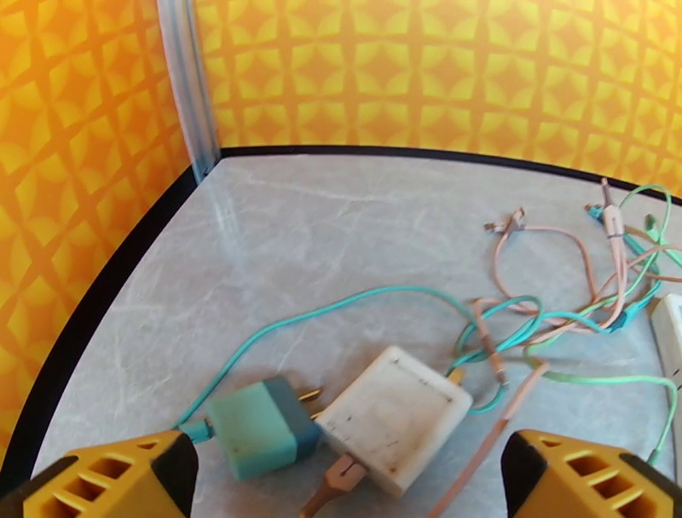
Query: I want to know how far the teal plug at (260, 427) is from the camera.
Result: About 15 cm.
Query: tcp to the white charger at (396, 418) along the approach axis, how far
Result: About 5 cm.
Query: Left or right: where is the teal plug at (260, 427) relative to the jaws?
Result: Left.
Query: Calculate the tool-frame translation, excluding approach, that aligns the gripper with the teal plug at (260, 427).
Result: 4 cm to the left, 5 cm down.
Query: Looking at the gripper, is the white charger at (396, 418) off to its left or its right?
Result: Right.
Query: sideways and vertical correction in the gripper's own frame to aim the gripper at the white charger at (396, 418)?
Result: 2 cm to the right, 4 cm down.
